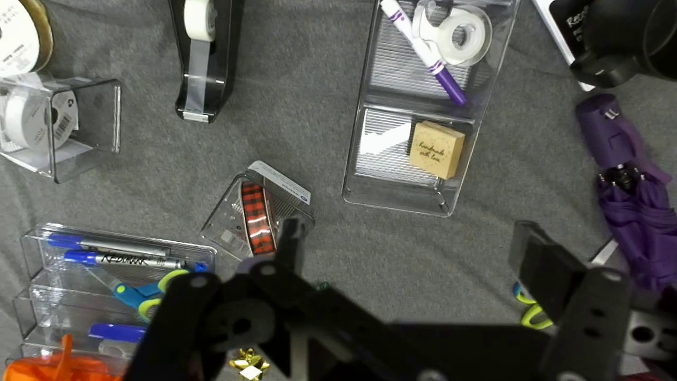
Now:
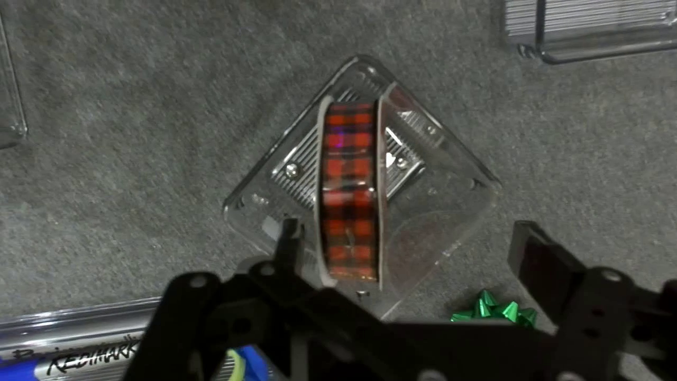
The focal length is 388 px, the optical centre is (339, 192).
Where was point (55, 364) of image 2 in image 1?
[106, 257]
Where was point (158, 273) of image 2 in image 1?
[164, 229]
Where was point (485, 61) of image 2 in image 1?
[342, 179]
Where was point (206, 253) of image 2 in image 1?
[189, 226]
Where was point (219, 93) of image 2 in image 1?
[212, 159]
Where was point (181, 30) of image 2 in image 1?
[200, 129]
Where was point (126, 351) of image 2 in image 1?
[140, 261]
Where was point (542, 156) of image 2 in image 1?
[364, 228]
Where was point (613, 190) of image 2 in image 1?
[398, 253]
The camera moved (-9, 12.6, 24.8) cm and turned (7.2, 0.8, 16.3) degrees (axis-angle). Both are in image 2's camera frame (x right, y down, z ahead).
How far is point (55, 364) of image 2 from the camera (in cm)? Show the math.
Match in image 1: (106, 257)
Lens distortion: small
With the camera's turn undone = (106, 257) rotated by (-7.2, -0.8, -16.3) degrees = (125, 376)
Parallax in x = 125 - 55 = 70 px
Pixels from centre = 125 - 339 = -214 px
Depth = (focal length * move right - pixels from centre * move ahead) / parallax = (388 * (-9) - (-214) * 24.8) / 70 = (-3492 - (-5307.2)) / 70 = 1815.2 / 70 = 25.9 cm
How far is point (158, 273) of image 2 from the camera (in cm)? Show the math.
Match in image 1: (164, 229)
Lens distortion: small
With the camera's turn undone = (164, 229) rotated by (-7.2, -0.8, -16.3) degrees = (178, 329)
Parallax in y = 329 - 273 = 56 px
Pixels from centre = 329 - 192 = 137 px
Depth = (focal length * move down - pixels from centre * move ahead) / parallax = (388 * 12.6 - 137 * 24.8) / 56 = (4888.8 - 3397.6) / 56 = 1491.2 / 56 = 26.6 cm
